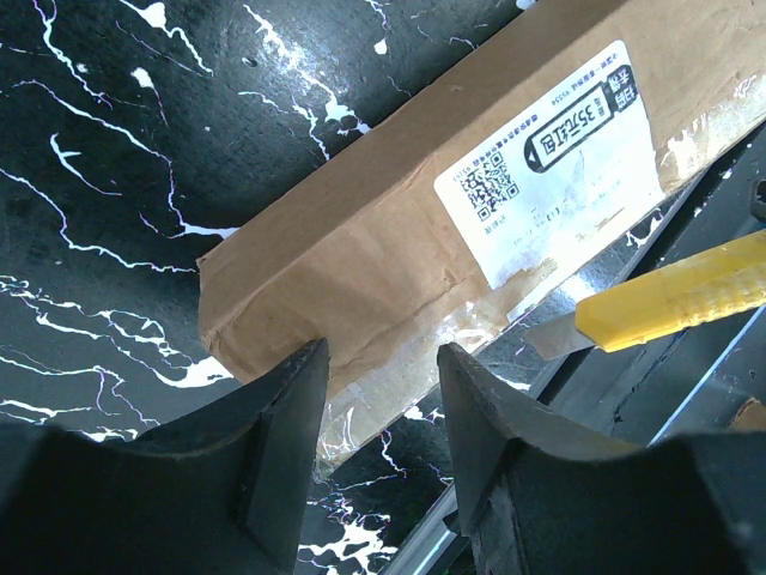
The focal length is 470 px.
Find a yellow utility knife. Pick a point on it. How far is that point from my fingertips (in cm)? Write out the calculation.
Where the fingertips would meet: at (378, 352), depth ≈ 14.9 cm
Yellow utility knife: at (716, 284), depth ≈ 13.0 cm
Ahead = object depth - fingertip depth = 13.0 - 14.9 = -1.9 cm
Right of the fingertips ≈ 9.5 cm
Down from the fingertips ≈ -2.1 cm
Straight-line distance = sqrt(ahead^2 + right^2 + down^2) = sqrt((-1.9)^2 + 9.5^2 + (-2.1)^2) = 9.9 cm
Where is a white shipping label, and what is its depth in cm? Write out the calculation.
Location: (565, 176)
Edge pixels: (471, 250), (645, 116)
Span in the image = sqrt((645 - 471)^2 + (250 - 116)^2) = 220 px
Physical span ≈ 7.5 cm
Distance = focal length * physical span / span in the image = 470 * 7.5 / 220 = 16.0 cm
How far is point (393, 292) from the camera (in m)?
0.148
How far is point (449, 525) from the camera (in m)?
0.318
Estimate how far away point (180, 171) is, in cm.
17.9
